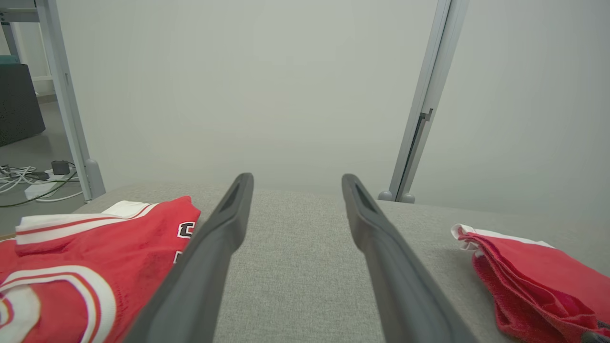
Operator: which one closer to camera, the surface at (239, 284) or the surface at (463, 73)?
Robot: the surface at (239, 284)
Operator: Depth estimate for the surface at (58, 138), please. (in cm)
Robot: 143.0 cm
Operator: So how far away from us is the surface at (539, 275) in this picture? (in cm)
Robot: 19.8 cm
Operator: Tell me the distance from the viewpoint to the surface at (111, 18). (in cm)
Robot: 56.6 cm
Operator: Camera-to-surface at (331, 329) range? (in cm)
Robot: 20.1 cm
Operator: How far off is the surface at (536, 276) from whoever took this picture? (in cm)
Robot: 19.3 cm
